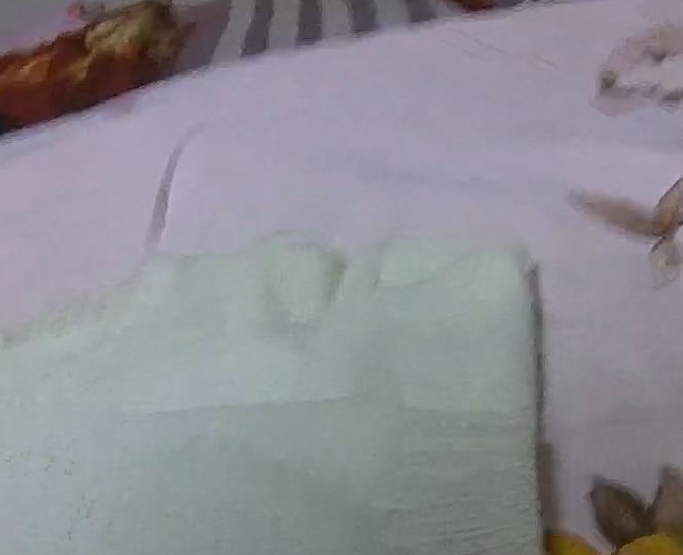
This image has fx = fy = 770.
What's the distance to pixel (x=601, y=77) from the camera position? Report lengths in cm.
The camera is 34.2 cm from pixel (x=601, y=77).
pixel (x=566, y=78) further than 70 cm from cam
No
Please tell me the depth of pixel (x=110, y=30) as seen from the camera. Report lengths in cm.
121.7 cm.
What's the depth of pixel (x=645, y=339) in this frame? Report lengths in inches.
Its depth is about 8.3 in.
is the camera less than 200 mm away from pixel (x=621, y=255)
No
